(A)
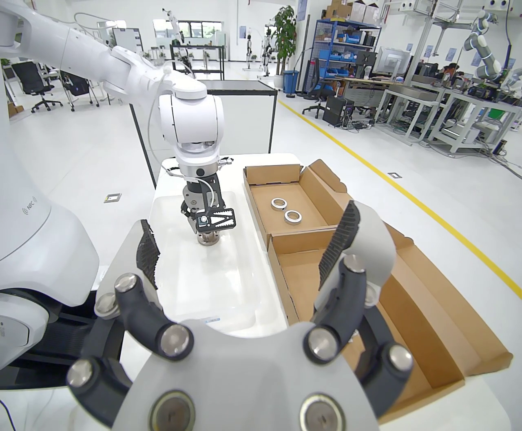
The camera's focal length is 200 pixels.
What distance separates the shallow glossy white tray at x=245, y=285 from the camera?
about 0.42 metres
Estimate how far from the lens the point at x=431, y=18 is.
about 2.87 metres
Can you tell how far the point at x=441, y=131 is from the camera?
about 3.09 metres
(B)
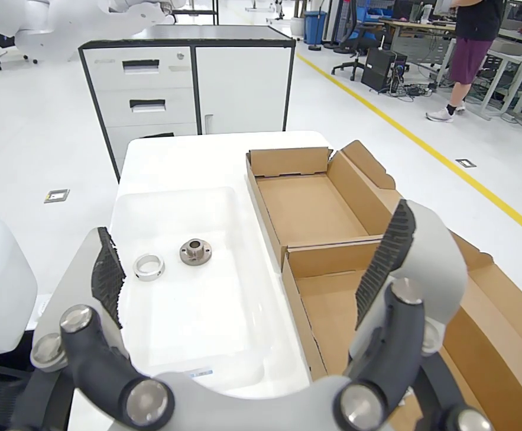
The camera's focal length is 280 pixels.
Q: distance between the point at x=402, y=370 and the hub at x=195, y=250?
about 0.45 metres
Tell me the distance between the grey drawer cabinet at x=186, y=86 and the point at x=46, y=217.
about 1.08 metres
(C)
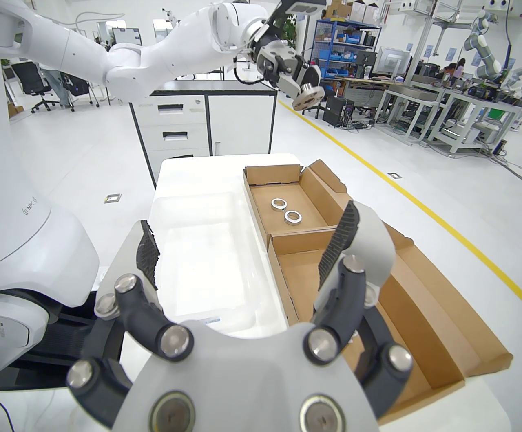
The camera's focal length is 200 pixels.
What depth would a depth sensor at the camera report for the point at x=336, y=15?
about 4.05 metres
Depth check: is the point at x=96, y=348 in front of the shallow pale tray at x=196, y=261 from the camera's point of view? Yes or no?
yes
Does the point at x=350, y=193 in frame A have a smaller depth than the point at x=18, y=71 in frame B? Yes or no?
yes
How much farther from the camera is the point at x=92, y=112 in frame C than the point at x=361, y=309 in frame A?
3.37 metres
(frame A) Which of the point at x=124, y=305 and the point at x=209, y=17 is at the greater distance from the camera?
the point at x=209, y=17
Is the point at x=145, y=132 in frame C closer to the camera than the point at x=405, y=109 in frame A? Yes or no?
yes
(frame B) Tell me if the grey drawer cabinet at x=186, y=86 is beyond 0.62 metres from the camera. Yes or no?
yes
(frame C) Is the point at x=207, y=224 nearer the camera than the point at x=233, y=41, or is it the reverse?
the point at x=233, y=41
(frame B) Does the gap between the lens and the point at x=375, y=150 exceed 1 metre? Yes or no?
yes
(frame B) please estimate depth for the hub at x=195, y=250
about 0.49 metres
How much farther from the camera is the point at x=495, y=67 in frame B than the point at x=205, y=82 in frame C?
2.39 metres
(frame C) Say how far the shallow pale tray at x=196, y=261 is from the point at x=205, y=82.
about 1.11 metres
